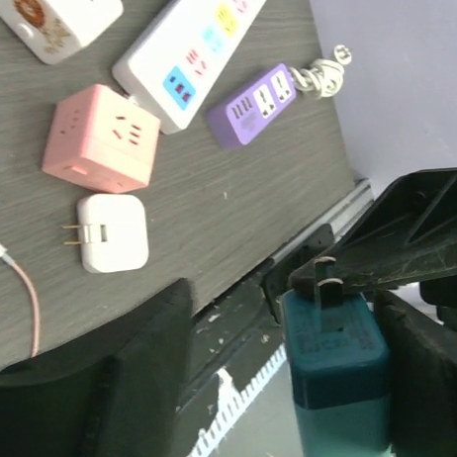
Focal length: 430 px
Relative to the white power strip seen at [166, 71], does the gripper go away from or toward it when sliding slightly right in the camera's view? Away from.
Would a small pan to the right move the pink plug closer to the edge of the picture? Yes.
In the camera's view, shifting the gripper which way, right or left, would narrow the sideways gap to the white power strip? Left.
